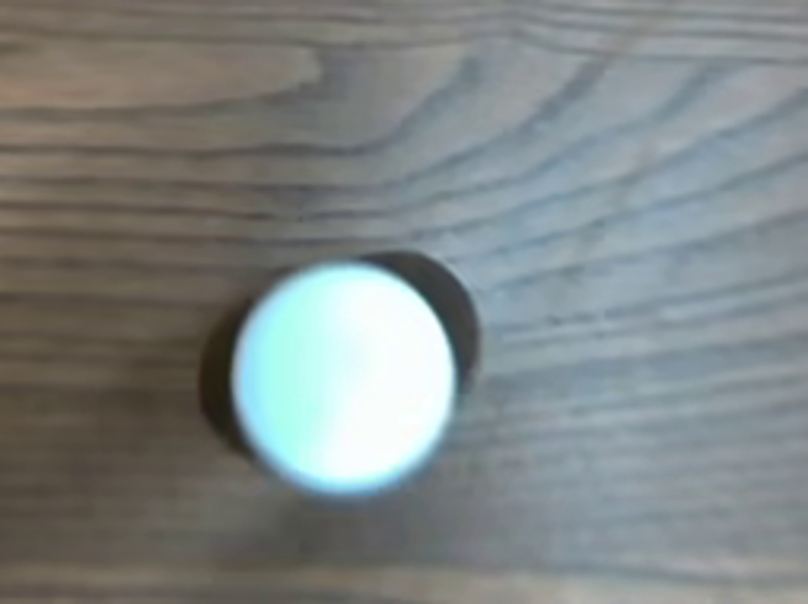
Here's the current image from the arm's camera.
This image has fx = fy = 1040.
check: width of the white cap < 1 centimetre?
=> no
